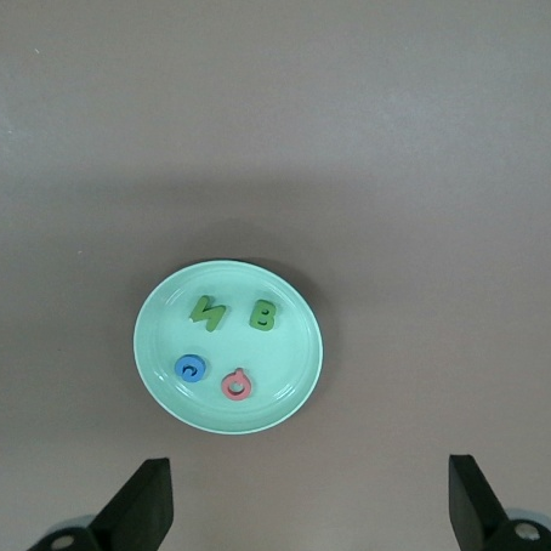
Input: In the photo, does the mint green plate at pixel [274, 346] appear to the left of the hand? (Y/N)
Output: Y.
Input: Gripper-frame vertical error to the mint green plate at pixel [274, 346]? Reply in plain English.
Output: For the arm to point straight at the mint green plate at pixel [274, 346], its up/down shift in gripper coordinates is 40 mm down.
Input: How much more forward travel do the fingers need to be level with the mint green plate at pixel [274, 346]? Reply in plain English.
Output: The gripper's remaining advance to be level with the mint green plate at pixel [274, 346] is 352 mm.
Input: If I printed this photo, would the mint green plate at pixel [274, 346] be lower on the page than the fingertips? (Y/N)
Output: N.
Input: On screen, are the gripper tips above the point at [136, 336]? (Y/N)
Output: N.
